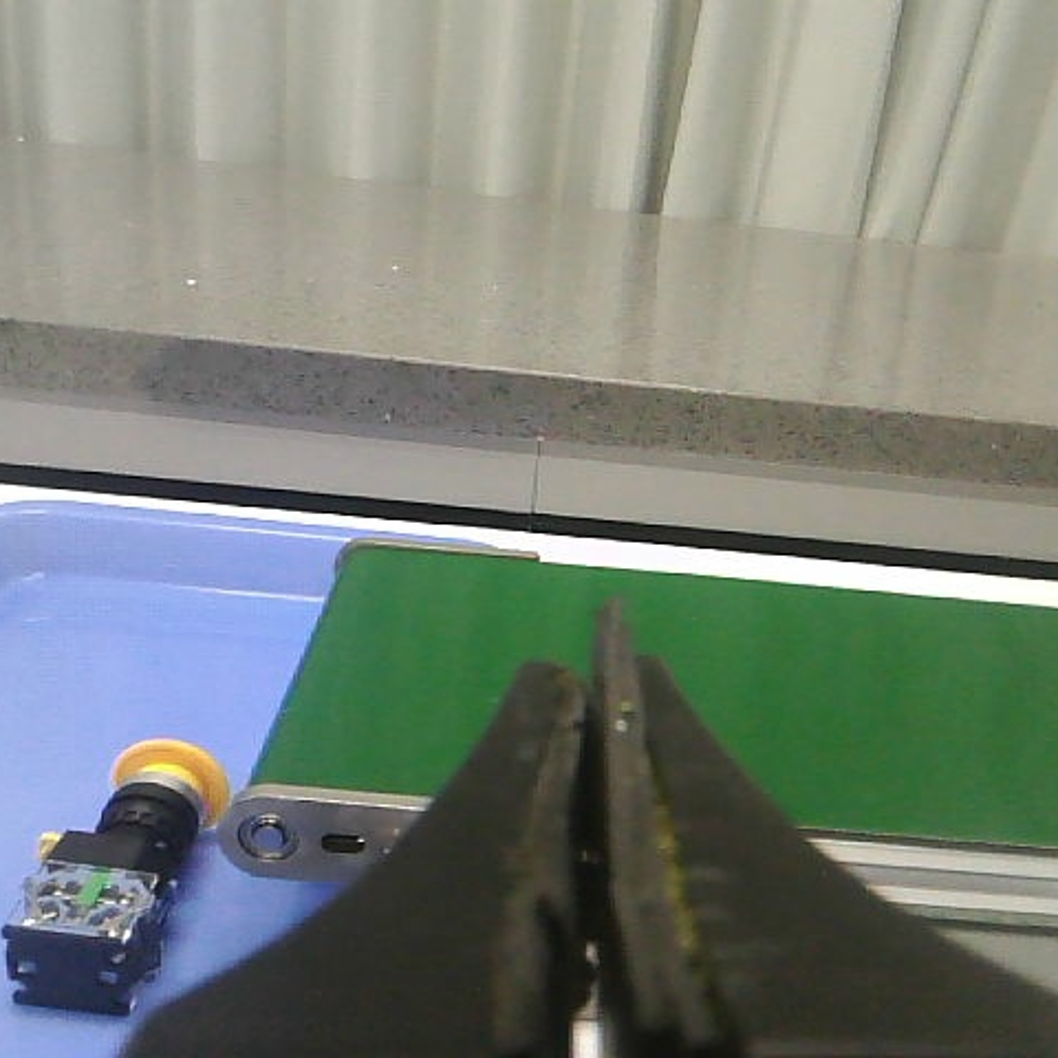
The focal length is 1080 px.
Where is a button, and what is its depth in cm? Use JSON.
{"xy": [111, 867], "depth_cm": 31.2}
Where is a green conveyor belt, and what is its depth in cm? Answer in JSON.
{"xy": [807, 695], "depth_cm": 36.3}
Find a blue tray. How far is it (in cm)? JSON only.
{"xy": [36, 662], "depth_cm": 44.6}
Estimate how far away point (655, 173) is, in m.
1.056
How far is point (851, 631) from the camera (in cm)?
40.5
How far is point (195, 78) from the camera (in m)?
1.015
